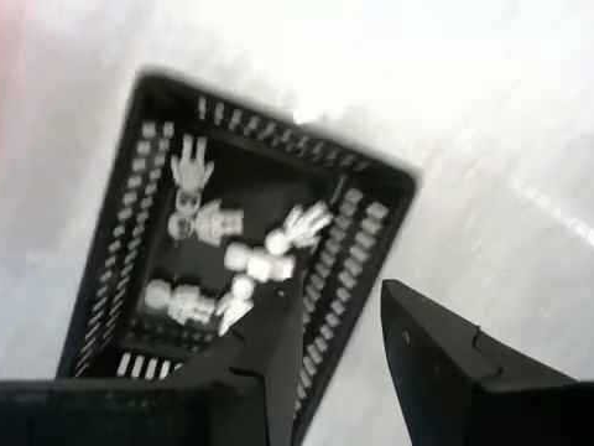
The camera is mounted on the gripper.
Depth comparison of the point at (209, 364) and the point at (436, 294): the farther is the point at (436, 294).
Between the point at (551, 29) and the point at (6, 35), the object deeper in the scene is the point at (551, 29).
The distance from the camera to the point at (202, 307) is 20.7 centimeters.
Checking the point at (234, 224) against the point at (405, 327), the one with less depth is the point at (405, 327).
Between the point at (234, 224) and the point at (436, 294), the distance is 13.0 centimeters.
